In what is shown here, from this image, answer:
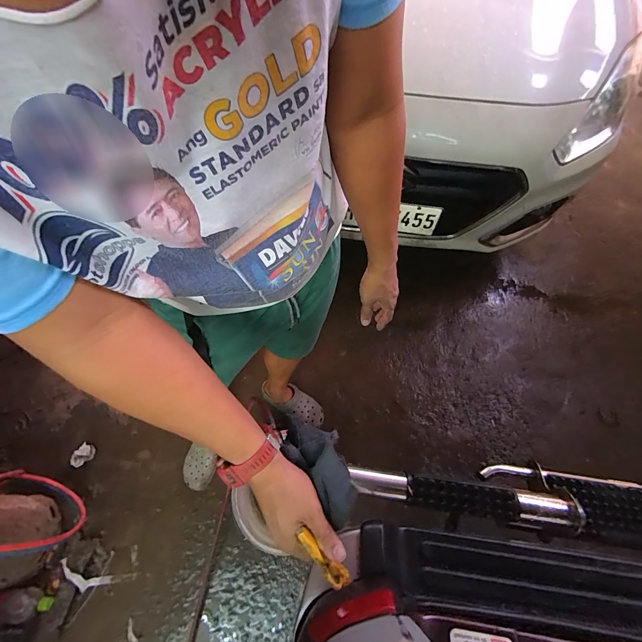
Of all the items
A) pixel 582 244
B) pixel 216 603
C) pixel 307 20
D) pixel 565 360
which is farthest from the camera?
pixel 582 244

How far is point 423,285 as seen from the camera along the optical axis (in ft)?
5.10

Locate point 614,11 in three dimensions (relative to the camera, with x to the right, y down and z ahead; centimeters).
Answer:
(107.6, -113.8, 114.3)

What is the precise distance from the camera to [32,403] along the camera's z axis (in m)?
1.23

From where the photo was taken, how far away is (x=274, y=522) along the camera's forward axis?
36.2 cm

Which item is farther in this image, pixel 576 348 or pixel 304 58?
pixel 576 348

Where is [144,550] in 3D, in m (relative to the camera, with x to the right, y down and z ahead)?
(-0.578, 0.750, 1.020)

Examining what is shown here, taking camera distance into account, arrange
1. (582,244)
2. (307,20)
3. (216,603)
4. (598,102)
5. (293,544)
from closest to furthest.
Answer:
(307,20) → (293,544) → (216,603) → (598,102) → (582,244)

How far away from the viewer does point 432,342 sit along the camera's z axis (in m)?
1.41

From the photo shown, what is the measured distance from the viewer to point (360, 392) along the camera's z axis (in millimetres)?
1300

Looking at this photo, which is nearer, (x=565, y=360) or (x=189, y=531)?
(x=189, y=531)

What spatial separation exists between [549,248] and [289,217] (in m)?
1.86

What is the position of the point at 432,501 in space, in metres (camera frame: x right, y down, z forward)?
(0.234, 0.378, 0.652)

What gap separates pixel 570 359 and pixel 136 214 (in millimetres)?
1695

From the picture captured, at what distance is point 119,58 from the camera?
153mm

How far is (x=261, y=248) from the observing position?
1.144 ft

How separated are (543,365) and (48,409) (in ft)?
6.69

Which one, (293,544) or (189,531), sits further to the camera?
(189,531)

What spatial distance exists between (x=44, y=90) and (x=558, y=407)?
1.60 m

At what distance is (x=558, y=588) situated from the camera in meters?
0.57

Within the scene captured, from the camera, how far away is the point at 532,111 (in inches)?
36.22

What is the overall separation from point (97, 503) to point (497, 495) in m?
1.24

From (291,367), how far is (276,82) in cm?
85.5
